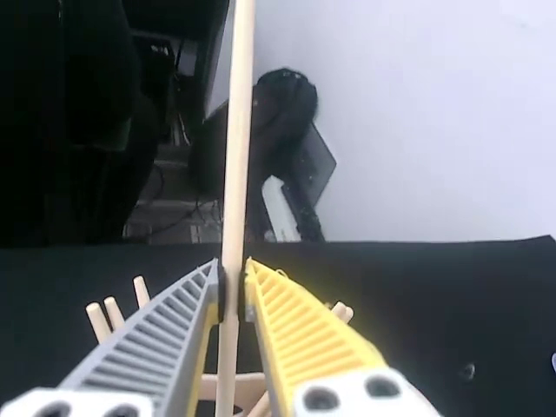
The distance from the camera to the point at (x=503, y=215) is 0.712 m.
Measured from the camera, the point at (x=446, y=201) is 0.811 m away.
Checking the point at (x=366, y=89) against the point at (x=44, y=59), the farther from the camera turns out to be the point at (x=366, y=89).
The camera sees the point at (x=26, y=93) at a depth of 0.464 m.
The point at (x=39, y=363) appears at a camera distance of 0.319 m.
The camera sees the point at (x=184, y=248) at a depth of 0.433 m.
